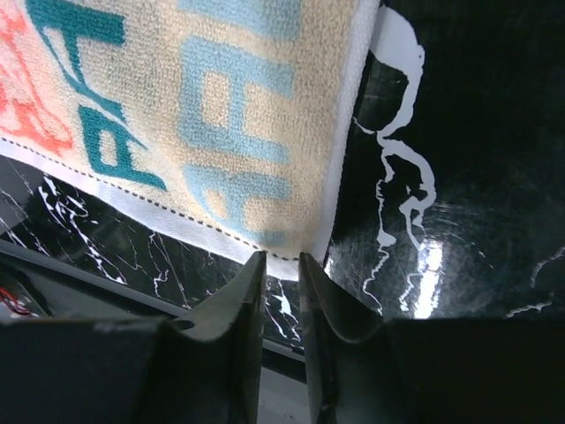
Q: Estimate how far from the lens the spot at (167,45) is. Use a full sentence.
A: Relative to the camera, the spot at (167,45) sits at a depth of 11.0 cm.
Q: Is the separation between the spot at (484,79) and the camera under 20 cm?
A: yes
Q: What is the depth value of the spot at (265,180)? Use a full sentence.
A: Measured from the camera, the spot at (265,180) is 12.8 cm away.
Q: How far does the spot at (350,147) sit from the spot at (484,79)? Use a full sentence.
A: In the real scene, the spot at (484,79) and the spot at (350,147) are separated by 4.2 cm, point to point.
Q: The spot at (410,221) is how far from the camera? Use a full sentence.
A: The camera sees the spot at (410,221) at a depth of 12.4 cm.
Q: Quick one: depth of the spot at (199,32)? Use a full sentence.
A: In camera coordinates, the spot at (199,32) has a depth of 10.3 cm.
